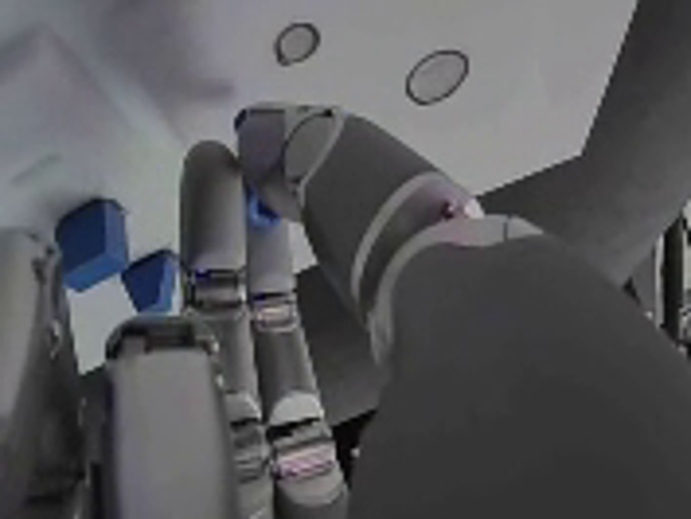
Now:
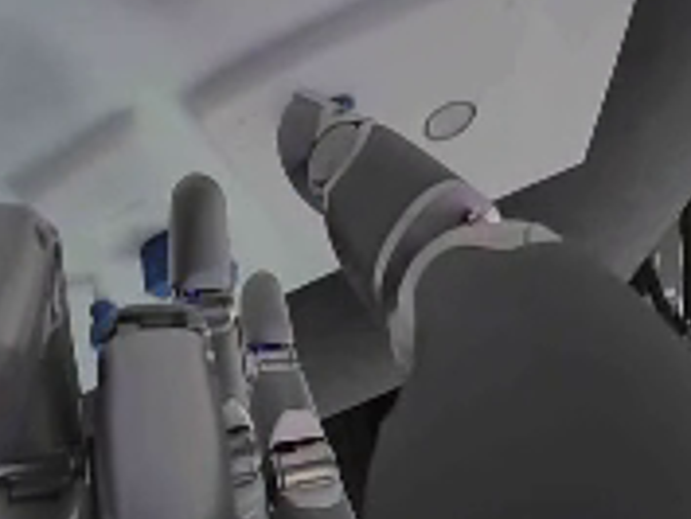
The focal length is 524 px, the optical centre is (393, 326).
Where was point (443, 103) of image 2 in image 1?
[430, 52]
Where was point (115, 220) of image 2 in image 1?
[24, 181]
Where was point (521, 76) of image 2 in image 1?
[523, 29]
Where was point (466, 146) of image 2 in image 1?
[452, 119]
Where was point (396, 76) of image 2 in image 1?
[375, 9]
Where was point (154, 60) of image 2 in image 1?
out of view
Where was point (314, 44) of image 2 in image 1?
out of view
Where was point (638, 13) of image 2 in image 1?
out of view
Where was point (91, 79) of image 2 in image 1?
out of view
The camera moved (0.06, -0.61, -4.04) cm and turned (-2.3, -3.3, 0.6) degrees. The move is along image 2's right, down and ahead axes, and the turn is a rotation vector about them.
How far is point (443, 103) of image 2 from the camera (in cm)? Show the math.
Match in image 1: (430, 52)
Lens distortion: too large to triangulate
Depth by eye ≈ 18.7 cm
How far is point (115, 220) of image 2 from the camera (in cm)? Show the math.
Match in image 1: (24, 181)
Lens distortion: too large to triangulate
Depth by eye ≈ 17.8 cm
